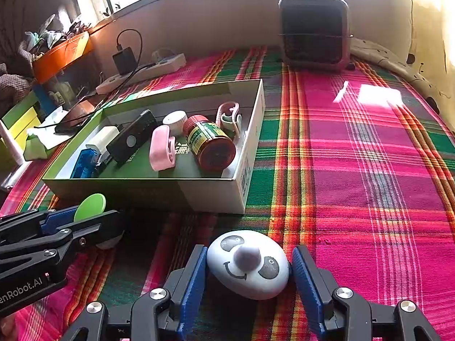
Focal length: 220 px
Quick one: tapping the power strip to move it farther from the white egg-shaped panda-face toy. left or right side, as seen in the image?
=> right
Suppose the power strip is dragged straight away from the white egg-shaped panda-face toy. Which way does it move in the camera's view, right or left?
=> left
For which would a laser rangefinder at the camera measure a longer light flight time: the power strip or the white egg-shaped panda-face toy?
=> the power strip
